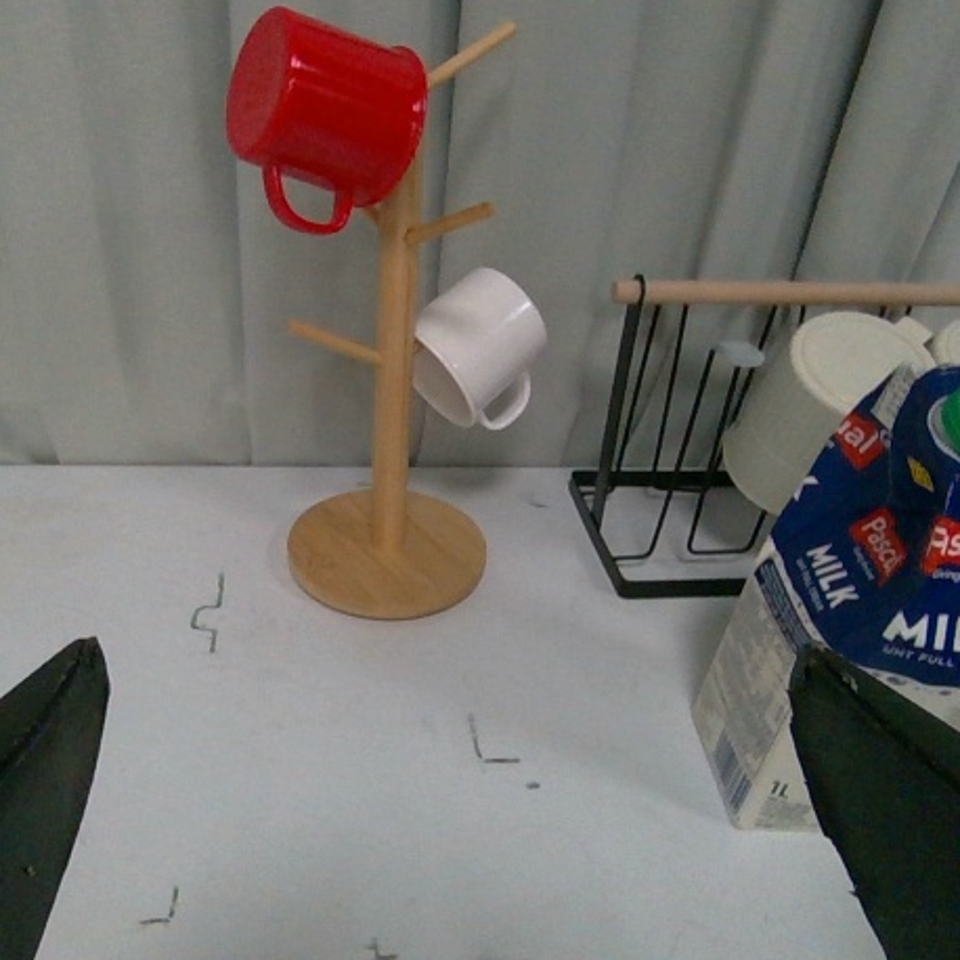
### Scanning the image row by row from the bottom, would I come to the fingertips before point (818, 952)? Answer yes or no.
No.

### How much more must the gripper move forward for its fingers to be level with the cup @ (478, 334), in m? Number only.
0.362

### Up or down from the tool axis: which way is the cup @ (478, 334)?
down

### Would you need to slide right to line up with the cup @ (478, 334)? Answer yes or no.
Yes.

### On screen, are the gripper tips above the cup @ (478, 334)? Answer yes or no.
No.

